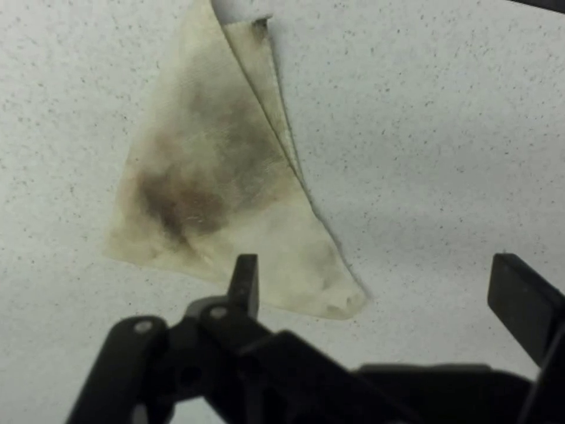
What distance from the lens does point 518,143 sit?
330mm

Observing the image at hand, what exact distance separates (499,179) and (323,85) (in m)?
0.165

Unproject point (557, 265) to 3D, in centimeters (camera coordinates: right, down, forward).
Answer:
(25.3, 4.9, 39.3)

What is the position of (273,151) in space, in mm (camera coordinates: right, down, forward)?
(-6, -44, 313)

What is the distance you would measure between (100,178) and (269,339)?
0.260 m

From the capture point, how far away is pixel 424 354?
17.23 inches

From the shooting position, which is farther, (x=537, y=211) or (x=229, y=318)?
(x=537, y=211)

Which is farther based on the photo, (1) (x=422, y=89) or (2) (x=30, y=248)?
(2) (x=30, y=248)

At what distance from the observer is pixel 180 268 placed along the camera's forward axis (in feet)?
1.164

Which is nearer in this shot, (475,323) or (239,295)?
(239,295)

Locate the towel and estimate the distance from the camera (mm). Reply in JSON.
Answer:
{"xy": [217, 164], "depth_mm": 314}

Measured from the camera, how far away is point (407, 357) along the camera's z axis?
0.437 metres

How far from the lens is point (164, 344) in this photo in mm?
106

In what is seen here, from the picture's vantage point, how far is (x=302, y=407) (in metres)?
0.080

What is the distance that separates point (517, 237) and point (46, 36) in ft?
1.275

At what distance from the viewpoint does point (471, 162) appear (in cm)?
33.4

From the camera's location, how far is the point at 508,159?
1.102ft

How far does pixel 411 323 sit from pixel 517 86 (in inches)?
9.02
